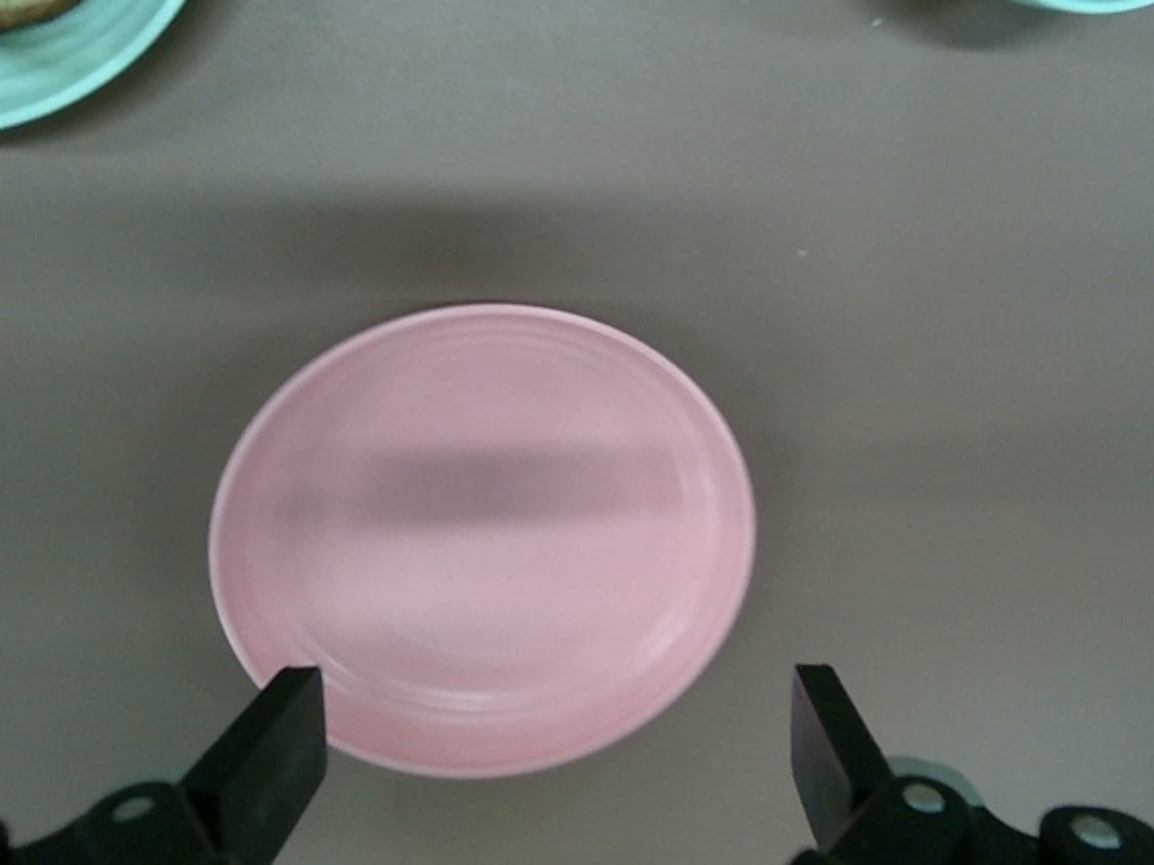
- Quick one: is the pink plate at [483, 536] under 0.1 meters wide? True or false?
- false
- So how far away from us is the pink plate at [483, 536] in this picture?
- The pink plate at [483, 536] sits about 31.5 centimeters away.
